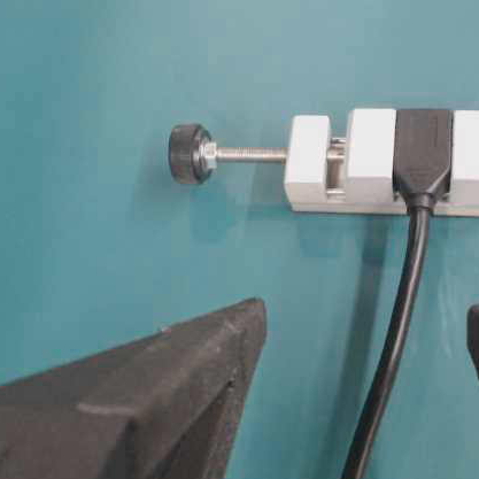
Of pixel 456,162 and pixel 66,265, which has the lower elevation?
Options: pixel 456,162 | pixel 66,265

pixel 66,265

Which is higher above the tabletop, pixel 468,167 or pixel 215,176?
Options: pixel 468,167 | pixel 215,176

pixel 468,167

